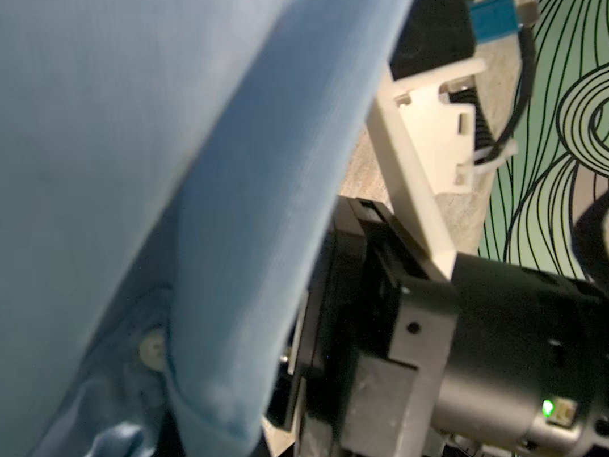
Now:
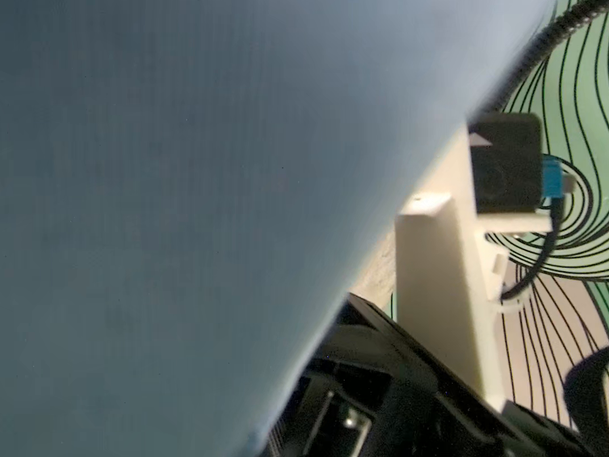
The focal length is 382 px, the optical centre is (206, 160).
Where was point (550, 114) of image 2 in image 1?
out of view
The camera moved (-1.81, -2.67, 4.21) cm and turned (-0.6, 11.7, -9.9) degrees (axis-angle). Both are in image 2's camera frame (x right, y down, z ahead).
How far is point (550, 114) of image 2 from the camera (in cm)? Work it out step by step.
In image 1: out of view, so can't triangulate
Depth ≈ 40.4 cm
